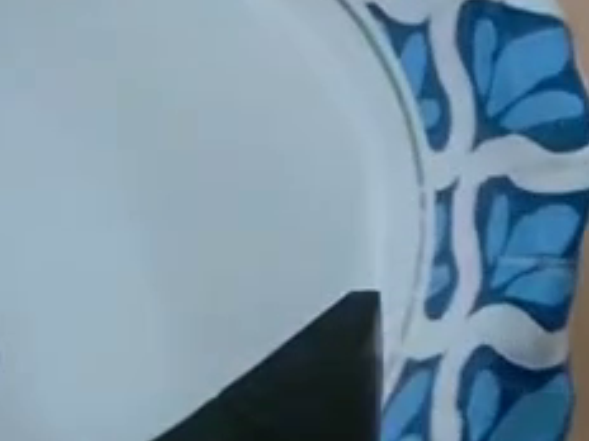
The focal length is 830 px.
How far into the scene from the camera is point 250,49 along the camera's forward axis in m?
0.166

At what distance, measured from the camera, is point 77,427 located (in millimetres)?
175

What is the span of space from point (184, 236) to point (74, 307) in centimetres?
2.7

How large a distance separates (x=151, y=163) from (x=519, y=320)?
0.086 m

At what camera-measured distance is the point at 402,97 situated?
5.95 inches

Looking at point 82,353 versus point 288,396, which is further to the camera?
point 82,353

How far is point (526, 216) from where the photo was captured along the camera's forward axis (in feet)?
0.395

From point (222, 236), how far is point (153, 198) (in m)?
0.016

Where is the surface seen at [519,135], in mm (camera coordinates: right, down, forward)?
(34, -13, 121)

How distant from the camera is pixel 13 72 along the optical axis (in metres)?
0.178

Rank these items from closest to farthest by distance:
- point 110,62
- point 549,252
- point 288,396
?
point 288,396 → point 549,252 → point 110,62

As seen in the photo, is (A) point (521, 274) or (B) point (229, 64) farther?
(B) point (229, 64)

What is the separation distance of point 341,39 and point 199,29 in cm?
2.9

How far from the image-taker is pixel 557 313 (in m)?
0.118

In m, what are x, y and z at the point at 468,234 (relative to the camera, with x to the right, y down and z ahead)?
(0.029, 0.002, 0.133)

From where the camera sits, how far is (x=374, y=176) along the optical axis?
0.518ft

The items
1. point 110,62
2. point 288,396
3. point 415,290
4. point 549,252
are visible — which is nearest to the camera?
point 288,396

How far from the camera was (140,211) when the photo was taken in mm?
173

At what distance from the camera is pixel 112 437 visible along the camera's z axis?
0.172 m

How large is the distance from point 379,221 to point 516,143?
4.1 cm

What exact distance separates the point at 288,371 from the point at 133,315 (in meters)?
0.098

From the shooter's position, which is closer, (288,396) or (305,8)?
(288,396)

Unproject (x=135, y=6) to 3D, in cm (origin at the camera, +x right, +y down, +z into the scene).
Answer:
(-3.1, -4.3, 17.1)
